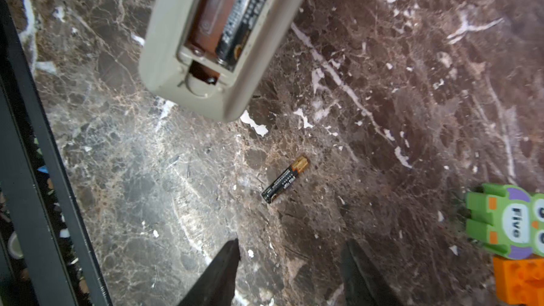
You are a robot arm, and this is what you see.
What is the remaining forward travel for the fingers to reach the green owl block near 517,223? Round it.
Approximately 0.06 metres.
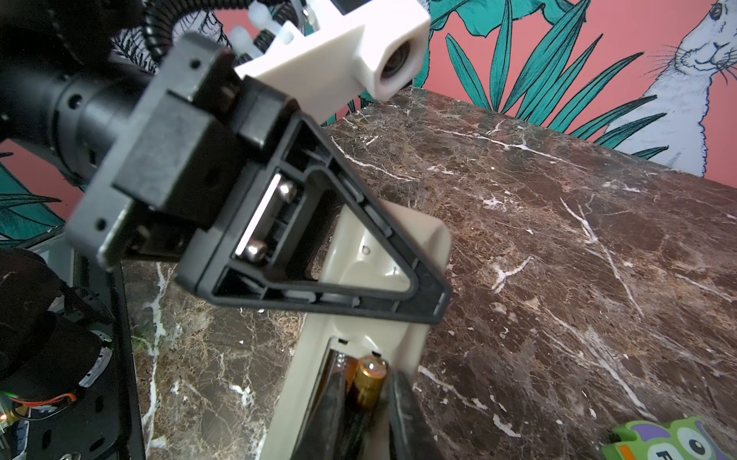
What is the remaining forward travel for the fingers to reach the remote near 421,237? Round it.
Approximately 0.03 metres.
